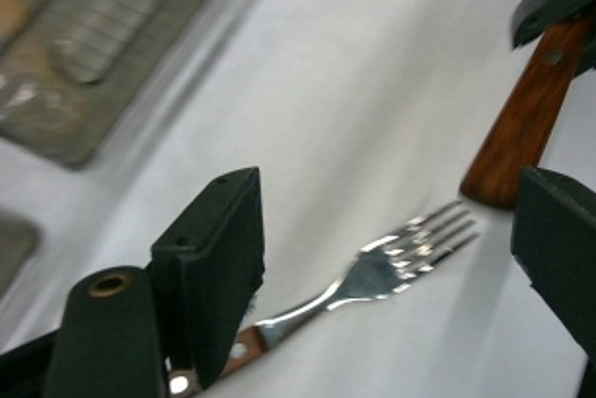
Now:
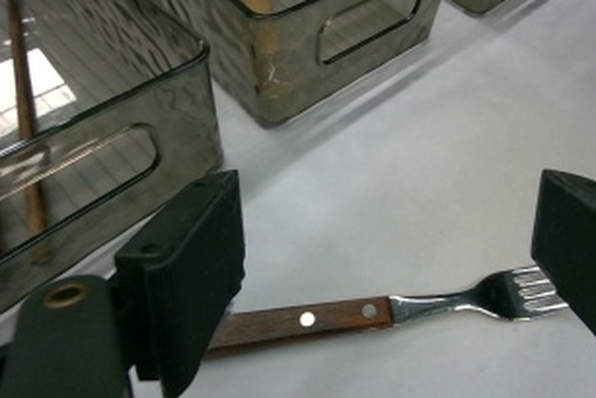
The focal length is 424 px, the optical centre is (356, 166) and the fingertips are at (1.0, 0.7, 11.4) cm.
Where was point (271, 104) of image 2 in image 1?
[67, 142]
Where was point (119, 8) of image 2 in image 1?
out of view
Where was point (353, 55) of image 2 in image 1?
[138, 45]
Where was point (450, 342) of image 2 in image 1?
[332, 340]
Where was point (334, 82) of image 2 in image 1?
[130, 87]
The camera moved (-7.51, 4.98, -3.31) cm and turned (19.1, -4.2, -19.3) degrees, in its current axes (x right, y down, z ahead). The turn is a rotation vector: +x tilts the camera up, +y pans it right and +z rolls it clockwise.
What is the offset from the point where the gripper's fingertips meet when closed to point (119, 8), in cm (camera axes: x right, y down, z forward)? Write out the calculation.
Match in image 1: out of view, so can't triangulate
Depth by eye ≈ 20.8 cm
Right of the camera = (x − centre x) × depth / focal length = (119 − 356) × 20.8 / 424 = -11.6 cm
Down from the camera = (y − centre y) × depth / focal length = (8 − 166) × 20.8 / 424 = -7.8 cm
From the fingertips = (right, down, depth) − fingertips = (-11.6, -7.8, 20.8) − (1.0, 0.7, 11.4) = (-12.6, -8.5, 9.4) cm
If I closed now, would that point be between the fingertips? no
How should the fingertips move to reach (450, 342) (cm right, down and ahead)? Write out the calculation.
Match in image 1: (332, 340)
Lens distortion: small
With the camera's turn undone = (332, 340) rotated by (-19.1, 4.2, 19.3) degrees = (265, 516)
Disparity in x = 265 − 450 = -185 px
Pixels from centre = 265 − 356 = -91 px
Depth = (focal length × move right − pixels from centre × move ahead) / disparity = (424 × (-7.51) − (-91) × (-3.31)) / (-185) = (-3184.24 − 301.21) / (-185) = -3485.45 / (-185) = 18.8 cm
Right of the camera = (x − centre x) × depth / focal length = (450 − 356) × 18.8 / 424 = 4.2 cm
Down from the camera = (y − centre y) × depth / focal length = (342 − 166) × 18.8 / 424 = 7.8 cm
From the fingertips = (right, down, depth) − fingertips = (4.2, 7.8, 18.8) − (1.0, 0.7, 11.4) = (3.2, 7.1, 7.4) cm
If I closed now, would that point be between the fingertips? no
